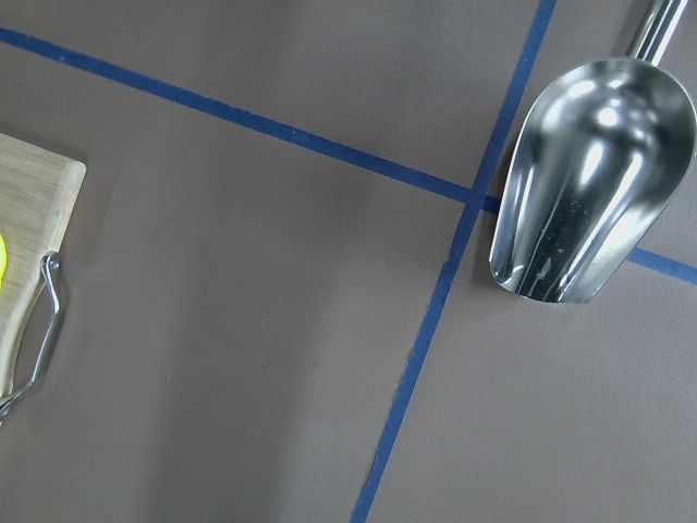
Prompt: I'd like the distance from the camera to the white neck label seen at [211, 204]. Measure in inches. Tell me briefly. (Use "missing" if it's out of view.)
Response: missing

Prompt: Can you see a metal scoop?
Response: Yes

